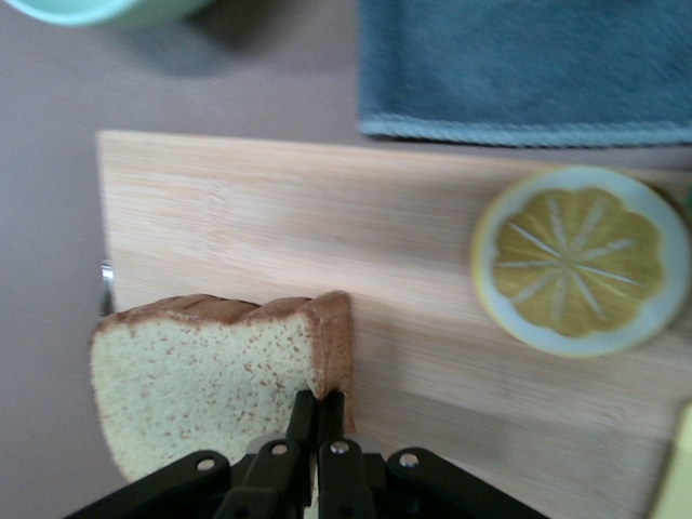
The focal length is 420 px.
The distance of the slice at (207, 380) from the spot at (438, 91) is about 140 mm.
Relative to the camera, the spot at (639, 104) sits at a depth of 119 mm.
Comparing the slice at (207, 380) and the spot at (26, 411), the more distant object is the spot at (26, 411).
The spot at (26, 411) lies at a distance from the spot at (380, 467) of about 300 mm.
